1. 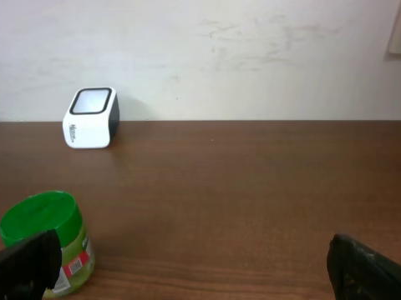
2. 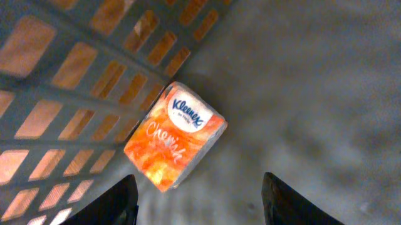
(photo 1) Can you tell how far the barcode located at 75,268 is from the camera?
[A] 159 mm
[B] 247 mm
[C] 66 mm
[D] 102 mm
B
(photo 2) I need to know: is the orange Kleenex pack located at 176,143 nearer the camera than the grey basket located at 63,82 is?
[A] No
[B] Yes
A
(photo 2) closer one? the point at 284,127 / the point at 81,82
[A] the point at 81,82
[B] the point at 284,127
A
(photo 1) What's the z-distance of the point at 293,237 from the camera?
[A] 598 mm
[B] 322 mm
B
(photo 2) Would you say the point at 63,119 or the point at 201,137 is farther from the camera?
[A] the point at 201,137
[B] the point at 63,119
A
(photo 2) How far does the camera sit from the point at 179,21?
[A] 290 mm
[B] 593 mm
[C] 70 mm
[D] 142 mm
D
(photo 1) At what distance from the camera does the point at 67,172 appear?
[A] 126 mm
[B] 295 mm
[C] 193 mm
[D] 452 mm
D
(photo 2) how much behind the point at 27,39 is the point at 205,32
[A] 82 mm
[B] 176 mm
A
